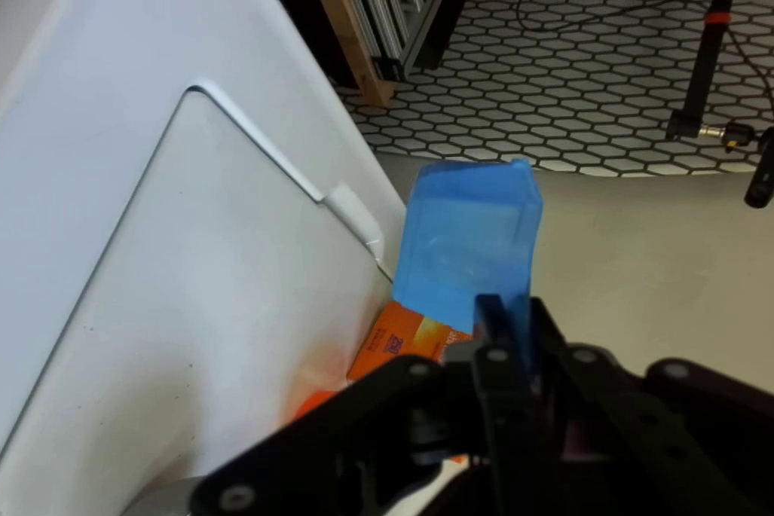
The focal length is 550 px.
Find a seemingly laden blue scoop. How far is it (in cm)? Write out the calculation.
Pixel: (472, 219)
Edges: (458, 329), (477, 163)
Size in pixels = sqrt((477 - 458)^2 + (329 - 163)^2) = 167 px
Actual size ≈ 5.4 cm
Distance = focal length * actual size / size in pixels = 550 * 5.4 / 167 = 17.8 cm
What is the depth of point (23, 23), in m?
0.24
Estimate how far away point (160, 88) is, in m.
0.30
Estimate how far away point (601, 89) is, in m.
0.90
